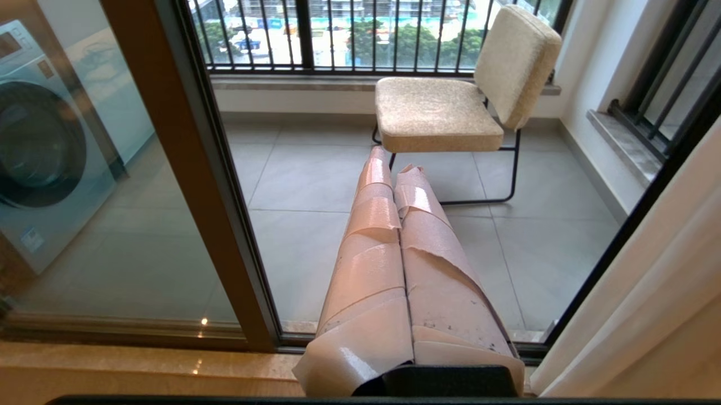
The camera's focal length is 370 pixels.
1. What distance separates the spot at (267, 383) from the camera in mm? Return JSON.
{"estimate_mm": 1043}
